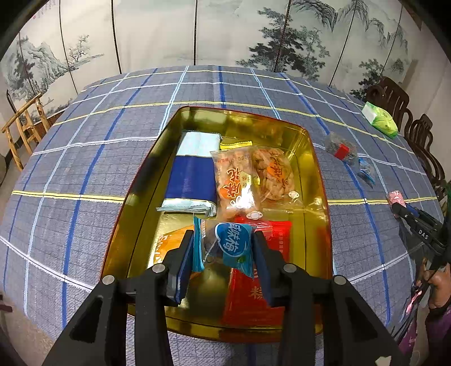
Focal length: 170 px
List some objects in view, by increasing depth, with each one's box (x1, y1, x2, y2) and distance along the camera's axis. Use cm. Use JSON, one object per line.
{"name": "blue and white packet", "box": [193, 217, 254, 278], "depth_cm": 10.3}
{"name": "red snack packet", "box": [222, 217, 291, 327], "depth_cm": 12.3}
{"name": "gold metal tray", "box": [101, 107, 332, 342], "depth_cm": 15.3}
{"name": "blue and white packet", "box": [157, 131, 221, 217], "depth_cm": 17.7}
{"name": "clear cookie packet", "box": [253, 147, 303, 209], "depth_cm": 18.7}
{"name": "yellow packet", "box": [220, 141, 253, 151], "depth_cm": 21.3}
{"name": "blue and white packet", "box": [357, 157, 375, 188], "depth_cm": 22.6}

